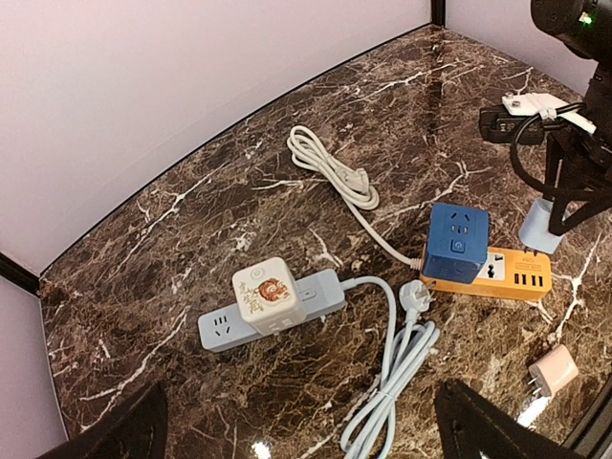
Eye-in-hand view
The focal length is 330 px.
Taking the orange power strip as the reference point, is the white adapter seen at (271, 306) to the right or to the left in the picture? Left
With a forward move of 10 inches, do the fingertips end up beyond where they'd be level with the white adapter? Yes
Does a forward translation of 4 inches carry the gripper's fingertips past the point level with the orange power strip? No
